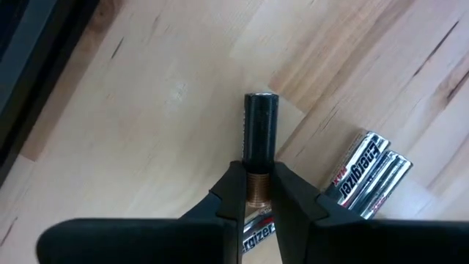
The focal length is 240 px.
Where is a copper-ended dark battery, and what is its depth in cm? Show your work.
Pixel: (261, 103)
Endpoints: (258, 207), (261, 93)
Size in pixels = sqrt((261 - 258)^2 + (207 - 93)^2) = 114 px
Physical size: about 4.8 cm
Distance from the camera = focal length * physical size / size in pixels = 240 * 4.8 / 114 = 10.1 cm
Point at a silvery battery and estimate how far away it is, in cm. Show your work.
Pixel: (370, 144)
Endpoints: (343, 159), (367, 174)
Size in pixels = sqrt((367 - 343)^2 + (174 - 159)^2) = 28 px
Physical size: about 1.3 cm
Distance from the camera = focal length * physical size / size in pixels = 240 * 1.3 / 28 = 11.1 cm
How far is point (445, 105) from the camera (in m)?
0.111
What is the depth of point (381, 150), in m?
0.104
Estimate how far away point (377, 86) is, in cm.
10.7
